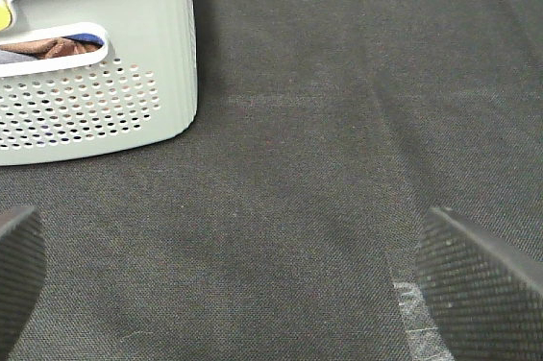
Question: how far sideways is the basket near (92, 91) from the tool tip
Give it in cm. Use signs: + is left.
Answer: 10.6

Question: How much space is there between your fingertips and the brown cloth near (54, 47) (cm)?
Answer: 27.8

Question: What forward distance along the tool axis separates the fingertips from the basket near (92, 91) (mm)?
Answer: 252

